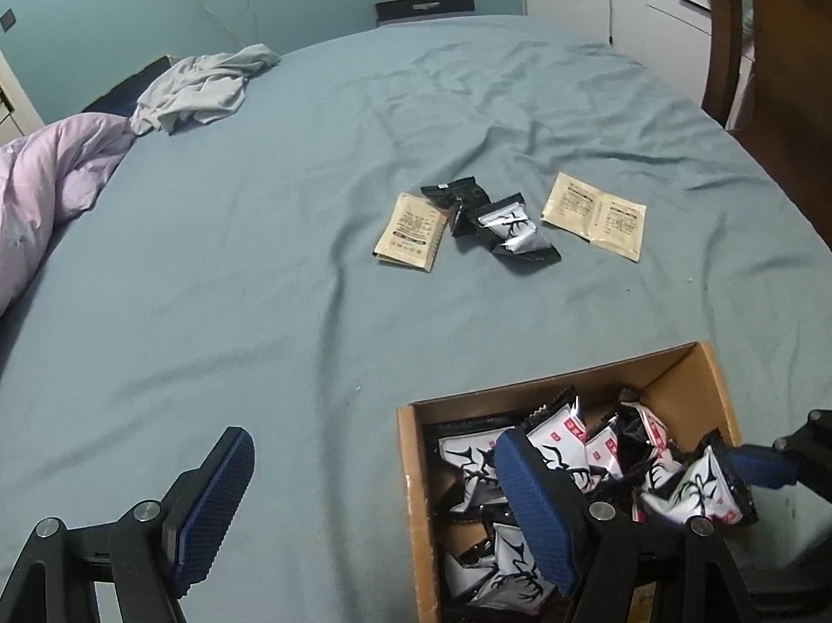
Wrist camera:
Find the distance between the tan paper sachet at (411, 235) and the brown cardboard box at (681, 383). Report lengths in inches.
approx. 9.0 inches
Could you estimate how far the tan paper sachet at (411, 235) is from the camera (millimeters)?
approx. 305 millimeters
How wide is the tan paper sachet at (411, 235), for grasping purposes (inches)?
approx. 1.8 inches
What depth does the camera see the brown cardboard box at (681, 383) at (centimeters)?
approx. 17.1 centimeters
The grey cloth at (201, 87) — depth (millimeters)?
approx. 559 millimeters
